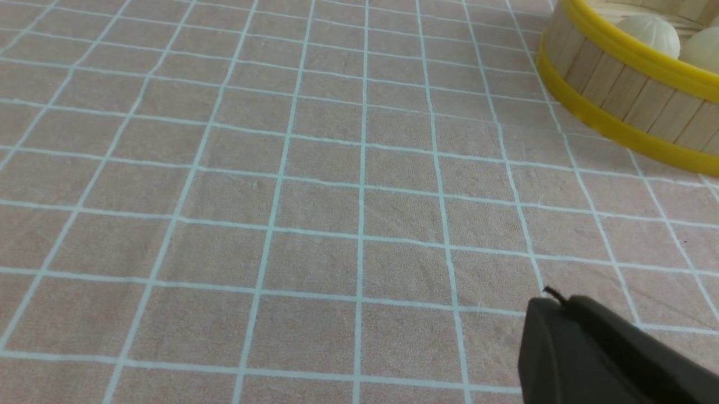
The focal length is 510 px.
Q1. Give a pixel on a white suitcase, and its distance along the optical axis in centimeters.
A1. white suitcase not visible

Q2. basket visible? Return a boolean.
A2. true

